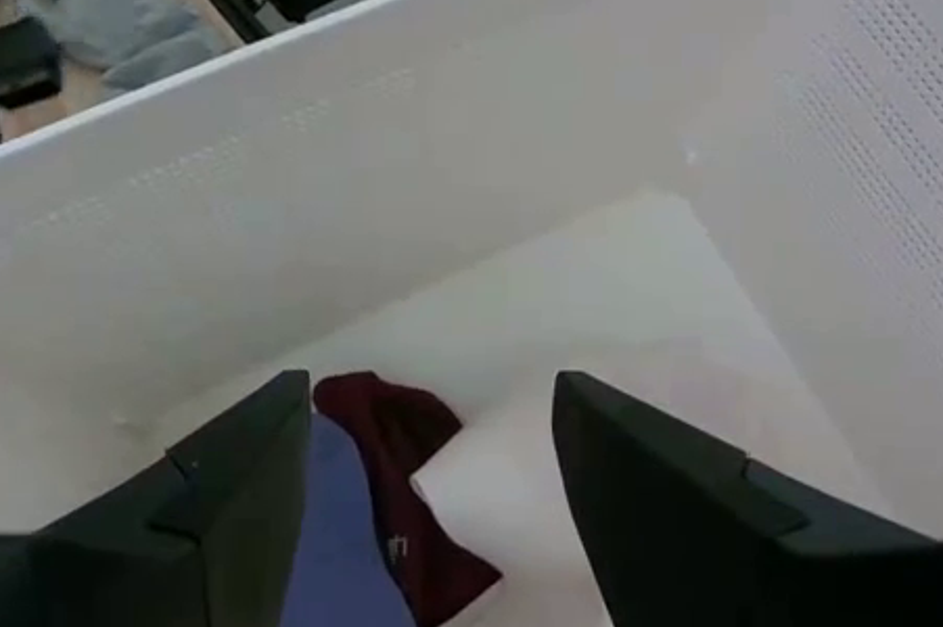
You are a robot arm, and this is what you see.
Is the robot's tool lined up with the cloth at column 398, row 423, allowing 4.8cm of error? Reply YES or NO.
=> NO
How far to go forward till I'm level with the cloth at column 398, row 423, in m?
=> Approx. 0.179m
